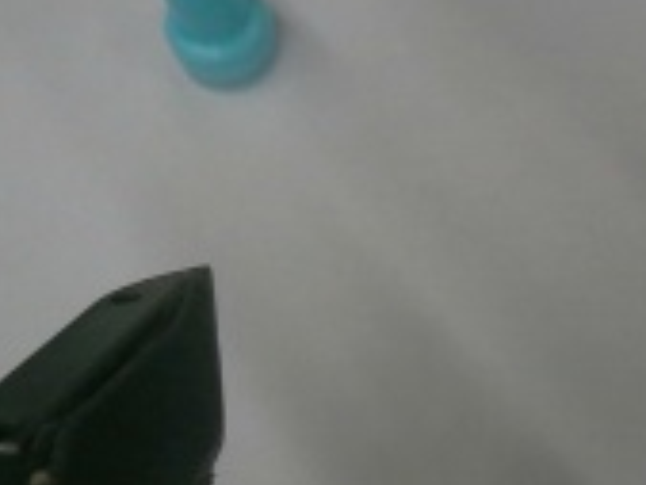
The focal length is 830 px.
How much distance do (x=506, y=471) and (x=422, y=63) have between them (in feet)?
0.350

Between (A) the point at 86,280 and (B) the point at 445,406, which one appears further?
(A) the point at 86,280

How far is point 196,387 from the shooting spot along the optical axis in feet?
0.291

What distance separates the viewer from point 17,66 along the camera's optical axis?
0.236 metres

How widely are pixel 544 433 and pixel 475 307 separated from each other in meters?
0.033

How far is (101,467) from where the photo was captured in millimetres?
72

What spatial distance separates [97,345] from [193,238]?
0.429 feet

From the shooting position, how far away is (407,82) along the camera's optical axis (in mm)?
217

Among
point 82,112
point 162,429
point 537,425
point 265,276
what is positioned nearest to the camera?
point 162,429

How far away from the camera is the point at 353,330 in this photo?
0.194 meters

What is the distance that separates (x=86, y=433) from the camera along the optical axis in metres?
0.071

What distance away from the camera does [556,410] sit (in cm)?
18.0

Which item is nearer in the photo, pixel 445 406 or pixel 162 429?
pixel 162 429

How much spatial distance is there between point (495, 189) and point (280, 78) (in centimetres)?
6.4

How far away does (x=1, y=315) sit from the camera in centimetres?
20.9

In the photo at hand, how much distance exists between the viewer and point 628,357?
0.595 feet

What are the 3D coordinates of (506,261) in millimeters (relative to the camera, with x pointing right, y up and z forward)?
(44, -5, 194)

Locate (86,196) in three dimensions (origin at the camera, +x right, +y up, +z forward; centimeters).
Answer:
(-5.7, 1.1, 21.8)

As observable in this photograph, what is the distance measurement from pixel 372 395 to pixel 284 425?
0.021 metres

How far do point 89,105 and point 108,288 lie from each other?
2.02 inches

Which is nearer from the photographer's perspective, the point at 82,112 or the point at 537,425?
the point at 537,425

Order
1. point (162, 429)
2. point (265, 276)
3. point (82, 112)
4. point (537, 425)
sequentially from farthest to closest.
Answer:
point (82, 112) → point (265, 276) → point (537, 425) → point (162, 429)

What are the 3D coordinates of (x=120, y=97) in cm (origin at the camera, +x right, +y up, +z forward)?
(-5.1, 3.7, 22.7)
